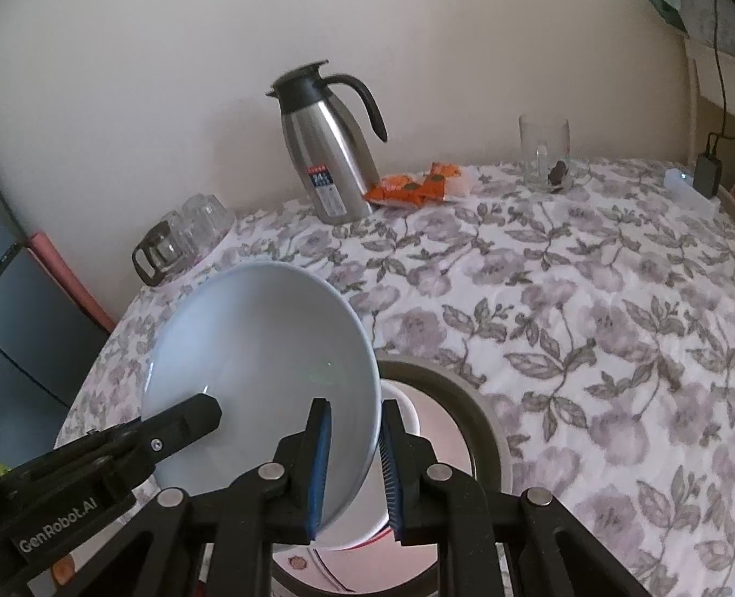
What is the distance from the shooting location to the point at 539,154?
0.39m

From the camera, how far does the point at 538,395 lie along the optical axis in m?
0.26

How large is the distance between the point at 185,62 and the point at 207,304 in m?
0.73

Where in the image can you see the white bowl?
(408, 412)

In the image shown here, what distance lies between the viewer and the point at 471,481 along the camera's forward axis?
0.237 feet

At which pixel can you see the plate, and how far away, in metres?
(479, 416), 0.238 metres

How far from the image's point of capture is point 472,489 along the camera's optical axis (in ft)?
0.22

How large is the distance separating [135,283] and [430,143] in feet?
3.87

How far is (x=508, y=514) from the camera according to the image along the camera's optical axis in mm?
61

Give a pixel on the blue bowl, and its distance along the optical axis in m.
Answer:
[263,362], 0.150 m

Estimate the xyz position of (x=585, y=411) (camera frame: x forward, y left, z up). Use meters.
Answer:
(0.233, -0.193, -0.094)

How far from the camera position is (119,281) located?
1.11 m

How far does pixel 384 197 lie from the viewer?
0.53m

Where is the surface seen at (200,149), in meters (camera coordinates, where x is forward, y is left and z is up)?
(0.677, 0.400, 0.371)

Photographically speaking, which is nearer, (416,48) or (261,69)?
(416,48)

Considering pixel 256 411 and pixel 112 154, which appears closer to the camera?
pixel 256 411

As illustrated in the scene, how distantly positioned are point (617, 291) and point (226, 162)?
798mm

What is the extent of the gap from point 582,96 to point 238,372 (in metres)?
0.70

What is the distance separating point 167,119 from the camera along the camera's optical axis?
0.62m

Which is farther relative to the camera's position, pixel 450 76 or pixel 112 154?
pixel 112 154
